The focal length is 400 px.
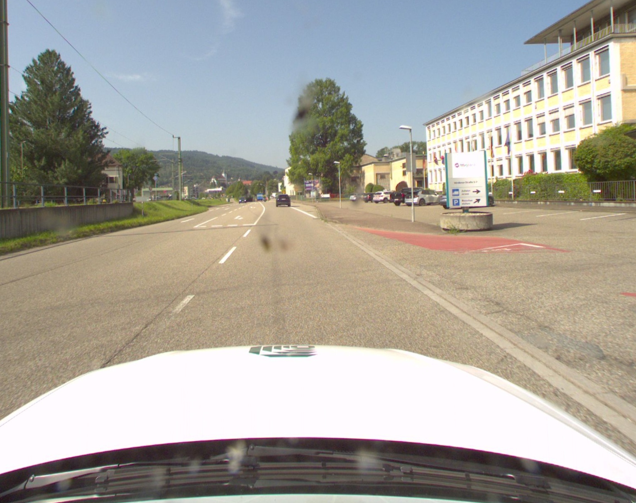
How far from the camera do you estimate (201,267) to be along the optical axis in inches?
338

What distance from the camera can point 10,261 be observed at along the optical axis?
9.71 m

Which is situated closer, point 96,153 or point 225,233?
point 225,233

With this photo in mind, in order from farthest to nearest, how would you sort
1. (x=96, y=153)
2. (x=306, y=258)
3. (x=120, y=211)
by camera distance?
(x=96, y=153), (x=120, y=211), (x=306, y=258)

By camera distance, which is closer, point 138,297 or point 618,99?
point 138,297

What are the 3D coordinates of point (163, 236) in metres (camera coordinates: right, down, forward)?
(-6.51, -0.63, 16.31)

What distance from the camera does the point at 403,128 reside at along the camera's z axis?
751 inches

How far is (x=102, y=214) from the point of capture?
2322 cm

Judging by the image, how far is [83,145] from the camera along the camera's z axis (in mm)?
53576

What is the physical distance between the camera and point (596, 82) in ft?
101

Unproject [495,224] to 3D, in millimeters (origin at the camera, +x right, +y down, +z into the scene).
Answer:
(7197, -1192, 17568)

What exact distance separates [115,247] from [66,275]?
482 centimetres

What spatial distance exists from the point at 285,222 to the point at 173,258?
1276cm

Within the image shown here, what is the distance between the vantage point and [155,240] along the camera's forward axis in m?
14.5

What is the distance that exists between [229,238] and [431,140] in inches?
2126

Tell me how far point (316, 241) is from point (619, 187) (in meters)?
24.4

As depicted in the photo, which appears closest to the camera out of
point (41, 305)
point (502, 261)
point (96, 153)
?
point (41, 305)

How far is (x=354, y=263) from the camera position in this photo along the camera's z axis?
920cm

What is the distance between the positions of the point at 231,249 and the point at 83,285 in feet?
16.4

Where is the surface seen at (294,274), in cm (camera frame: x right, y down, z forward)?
(-50, 41, 792)

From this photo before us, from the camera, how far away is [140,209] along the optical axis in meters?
30.9

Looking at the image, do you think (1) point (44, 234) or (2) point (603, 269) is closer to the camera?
(2) point (603, 269)

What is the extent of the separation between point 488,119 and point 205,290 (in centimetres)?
4701
